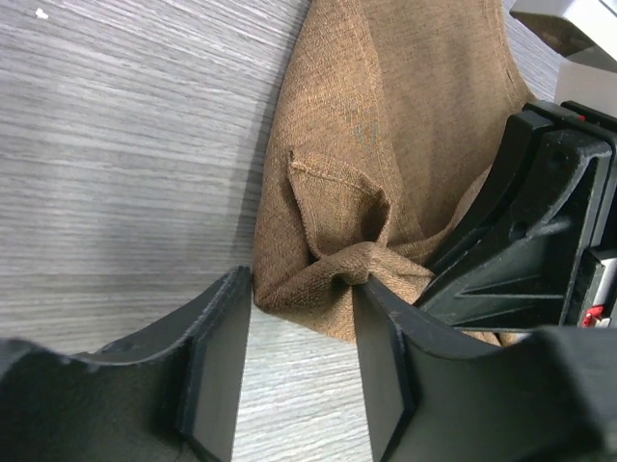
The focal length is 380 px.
What's the camera depth reading for the spot at pixel column 99, row 335?
Answer: About 13.3 cm.
depth from camera for the spot at pixel column 140, row 146
Answer: About 14.0 cm.
From the camera, how far is the spot at pixel column 474, row 309?
Answer: About 19.7 cm.
how far is it the spot at pixel column 99, row 335 to the spot at pixel column 394, row 203
Answer: About 16.0 cm.
Depth of the spot at pixel column 453, row 123 from the viewer?
Answer: About 24.5 cm.
Depth of the spot at pixel column 394, row 203 from the viewer?
Answer: About 21.9 cm.
